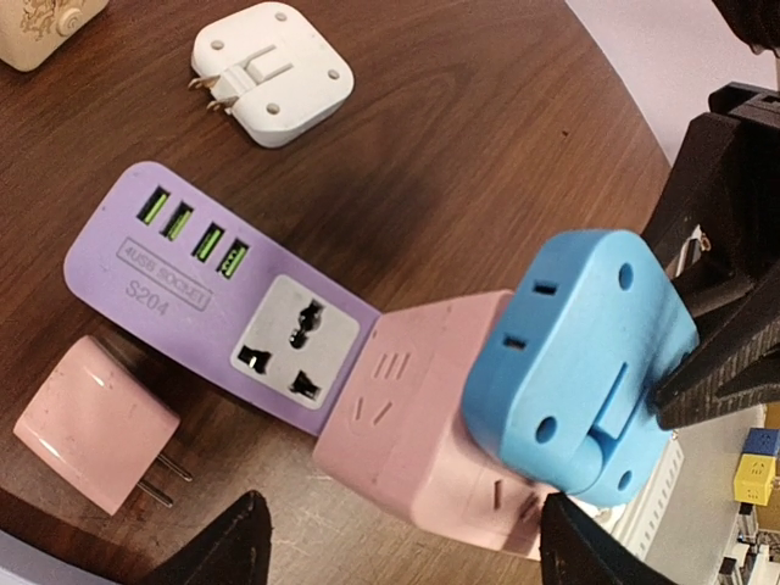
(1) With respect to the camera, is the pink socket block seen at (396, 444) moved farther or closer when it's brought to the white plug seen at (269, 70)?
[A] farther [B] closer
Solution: A
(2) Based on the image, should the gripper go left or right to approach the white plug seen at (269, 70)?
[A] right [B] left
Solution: B
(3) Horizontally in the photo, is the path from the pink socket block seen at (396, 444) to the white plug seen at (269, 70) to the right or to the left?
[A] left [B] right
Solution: A
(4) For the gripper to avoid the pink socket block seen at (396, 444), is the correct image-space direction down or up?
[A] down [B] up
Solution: A
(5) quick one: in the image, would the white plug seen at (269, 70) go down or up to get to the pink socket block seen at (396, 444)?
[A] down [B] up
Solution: A
